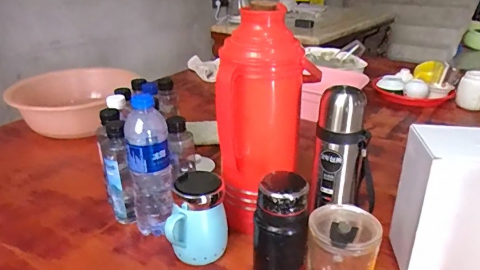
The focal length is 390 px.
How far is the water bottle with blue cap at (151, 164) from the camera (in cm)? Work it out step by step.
Opposite edges: (141, 93), (157, 235)
True span: about 22.4 cm
Apparent span = sqrt((157 - 141)^2 + (235 - 93)^2) = 143 px
Distance = focal length * true span / apparent span = 390 * 22.4 / 143 = 61.1 cm
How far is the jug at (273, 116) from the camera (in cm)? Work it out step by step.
Opposite edges: (278, 2), (249, 233)
True span: about 36.4 cm
Apparent span = sqrt((278 - 249)^2 + (233 - 2)^2) = 233 px
Distance = focal length * true span / apparent span = 390 * 36.4 / 233 = 60.9 cm
